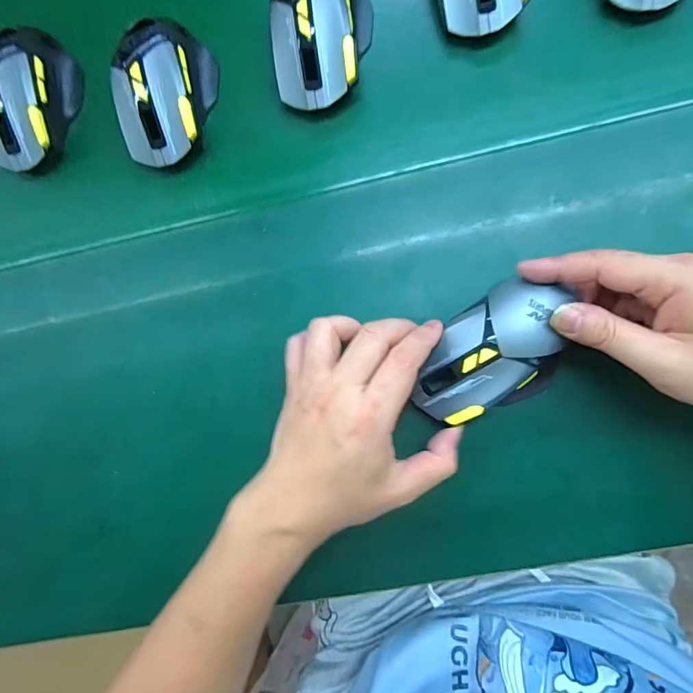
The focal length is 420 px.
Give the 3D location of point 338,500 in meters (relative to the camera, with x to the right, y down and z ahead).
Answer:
(-0.004, 0.090, 0.248)

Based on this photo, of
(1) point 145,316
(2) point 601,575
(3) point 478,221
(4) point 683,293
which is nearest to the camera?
(4) point 683,293

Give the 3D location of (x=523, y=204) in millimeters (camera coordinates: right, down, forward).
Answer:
(128, -102, 295)

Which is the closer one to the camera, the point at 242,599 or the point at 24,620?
the point at 242,599

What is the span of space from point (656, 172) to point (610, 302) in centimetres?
10.1

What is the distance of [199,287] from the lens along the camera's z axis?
13.04 inches

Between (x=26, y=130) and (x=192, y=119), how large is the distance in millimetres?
130

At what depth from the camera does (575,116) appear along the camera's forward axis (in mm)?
299

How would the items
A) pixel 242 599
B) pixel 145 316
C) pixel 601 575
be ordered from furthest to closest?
pixel 601 575
pixel 145 316
pixel 242 599

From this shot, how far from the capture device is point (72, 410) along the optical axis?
355 mm

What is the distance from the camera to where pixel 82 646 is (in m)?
0.534

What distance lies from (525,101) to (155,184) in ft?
0.971

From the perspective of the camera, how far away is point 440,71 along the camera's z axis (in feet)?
1.051

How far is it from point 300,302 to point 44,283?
211 mm

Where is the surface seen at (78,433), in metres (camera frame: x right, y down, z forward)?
(-0.212, 0.069, 0.357)

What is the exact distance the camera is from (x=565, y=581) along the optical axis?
1.216 feet

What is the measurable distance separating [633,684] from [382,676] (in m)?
0.185

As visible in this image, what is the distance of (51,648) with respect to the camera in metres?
0.519

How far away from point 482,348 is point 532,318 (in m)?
0.035

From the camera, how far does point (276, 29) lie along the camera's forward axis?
30.8 cm

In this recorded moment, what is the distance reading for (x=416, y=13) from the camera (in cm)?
32.1

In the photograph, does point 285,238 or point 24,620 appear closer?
point 285,238

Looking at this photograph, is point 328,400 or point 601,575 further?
point 601,575
